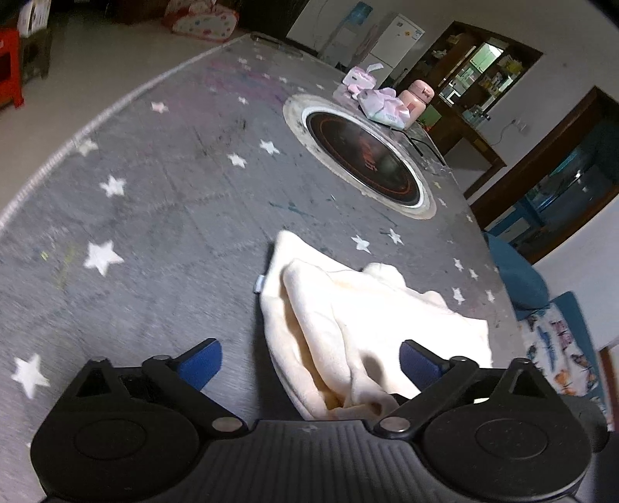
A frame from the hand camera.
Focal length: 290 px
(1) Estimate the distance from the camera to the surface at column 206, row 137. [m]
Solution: 0.260
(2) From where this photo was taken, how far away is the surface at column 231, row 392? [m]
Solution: 0.149
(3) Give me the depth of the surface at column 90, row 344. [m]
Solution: 0.119
